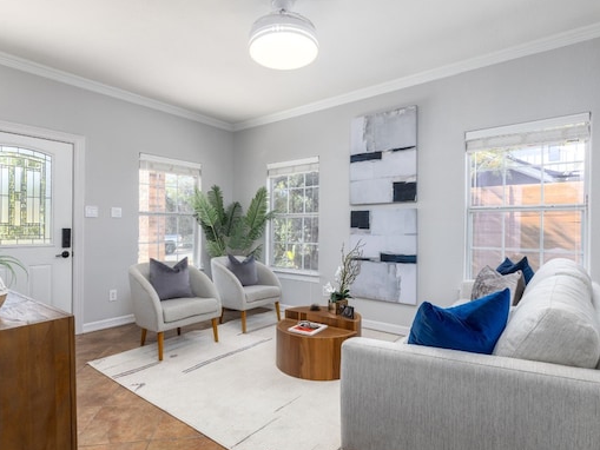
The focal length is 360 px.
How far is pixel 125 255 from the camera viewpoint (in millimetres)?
4075

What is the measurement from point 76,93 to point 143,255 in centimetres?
190

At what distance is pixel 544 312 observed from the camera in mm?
1262

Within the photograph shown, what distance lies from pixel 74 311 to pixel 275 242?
2516 millimetres

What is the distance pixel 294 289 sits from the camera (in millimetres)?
4727

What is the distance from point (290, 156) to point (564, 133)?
9.52 feet

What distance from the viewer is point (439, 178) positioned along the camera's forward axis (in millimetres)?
3599

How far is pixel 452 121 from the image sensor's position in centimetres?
354

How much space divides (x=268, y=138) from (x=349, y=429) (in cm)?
413

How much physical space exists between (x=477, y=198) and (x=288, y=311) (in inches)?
83.3

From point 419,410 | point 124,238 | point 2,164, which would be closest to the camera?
point 419,410

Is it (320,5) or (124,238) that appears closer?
(320,5)

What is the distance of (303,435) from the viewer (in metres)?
1.97

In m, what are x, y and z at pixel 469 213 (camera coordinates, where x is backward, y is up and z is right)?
(-3.51, 0.11, 1.64)

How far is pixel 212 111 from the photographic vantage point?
4.75 metres

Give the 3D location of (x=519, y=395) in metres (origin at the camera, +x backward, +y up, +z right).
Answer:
(-1.19, -0.56, 0.72)

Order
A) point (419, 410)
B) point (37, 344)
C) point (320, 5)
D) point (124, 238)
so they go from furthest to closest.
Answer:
point (124, 238)
point (320, 5)
point (419, 410)
point (37, 344)

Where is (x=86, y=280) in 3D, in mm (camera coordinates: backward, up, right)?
(-3725, -592, -2259)

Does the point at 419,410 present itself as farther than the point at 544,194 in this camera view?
No

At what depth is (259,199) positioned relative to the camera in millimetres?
4846

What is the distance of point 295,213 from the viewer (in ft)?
15.8

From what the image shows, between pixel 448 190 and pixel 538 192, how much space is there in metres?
0.73
